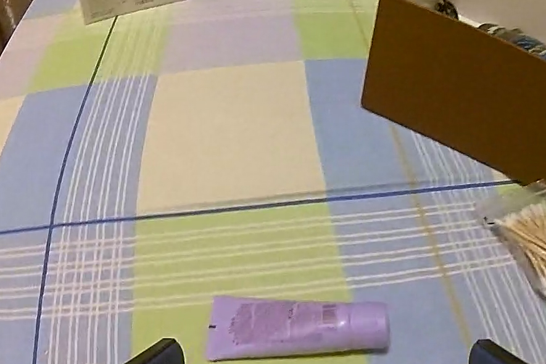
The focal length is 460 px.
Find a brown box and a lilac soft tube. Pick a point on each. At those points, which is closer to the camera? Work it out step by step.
Brown box: pixel (443, 78), depth ≈ 33.6 cm
Lilac soft tube: pixel (245, 329), depth ≈ 27.2 cm
Comparison: 27.2 < 33.6
Closer to the camera: lilac soft tube
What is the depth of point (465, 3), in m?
0.502
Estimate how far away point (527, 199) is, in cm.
34.6
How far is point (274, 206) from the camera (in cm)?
33.9
